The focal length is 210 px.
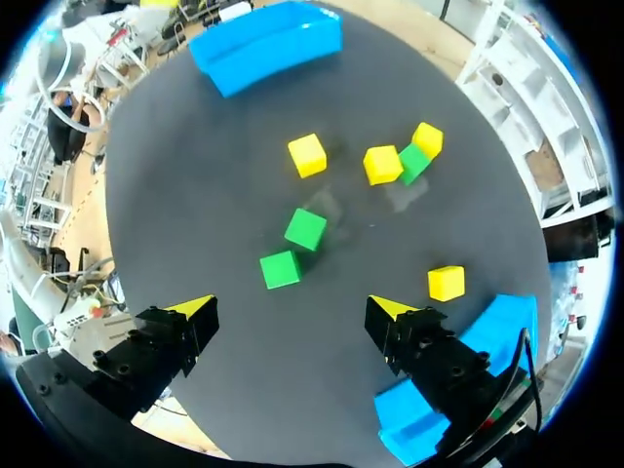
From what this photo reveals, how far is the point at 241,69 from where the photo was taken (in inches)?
8.67

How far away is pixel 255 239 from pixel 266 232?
1.4 centimetres

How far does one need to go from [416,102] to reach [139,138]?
474 millimetres

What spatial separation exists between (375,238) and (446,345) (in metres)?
0.156

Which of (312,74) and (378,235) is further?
(312,74)

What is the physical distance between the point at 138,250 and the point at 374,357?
0.350 meters

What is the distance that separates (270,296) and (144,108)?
0.459 meters

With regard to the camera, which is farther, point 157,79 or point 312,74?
point 157,79

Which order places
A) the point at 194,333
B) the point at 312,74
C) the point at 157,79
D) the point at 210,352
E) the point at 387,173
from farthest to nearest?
1. the point at 157,79
2. the point at 312,74
3. the point at 210,352
4. the point at 387,173
5. the point at 194,333

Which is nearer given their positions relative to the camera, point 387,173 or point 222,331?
point 387,173

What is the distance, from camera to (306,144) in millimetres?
195

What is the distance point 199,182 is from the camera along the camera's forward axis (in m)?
0.240

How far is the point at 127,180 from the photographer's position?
0.268 m

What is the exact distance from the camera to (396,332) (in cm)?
7.1

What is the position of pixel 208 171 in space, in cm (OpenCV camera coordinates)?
(-11.8, -7.3, 24.1)

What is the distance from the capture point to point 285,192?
0.726ft

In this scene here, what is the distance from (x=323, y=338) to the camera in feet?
0.635

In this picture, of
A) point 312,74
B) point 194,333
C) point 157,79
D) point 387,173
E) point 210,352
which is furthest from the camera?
point 157,79

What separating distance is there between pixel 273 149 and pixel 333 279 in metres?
0.161

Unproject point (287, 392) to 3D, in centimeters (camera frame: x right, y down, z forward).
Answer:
(-1.5, 19.8, 18.9)

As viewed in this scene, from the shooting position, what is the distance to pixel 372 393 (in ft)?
0.571

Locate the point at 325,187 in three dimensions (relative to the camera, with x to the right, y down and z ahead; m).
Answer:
(0.027, -0.042, 0.215)

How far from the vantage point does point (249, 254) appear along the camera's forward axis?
0.217 m
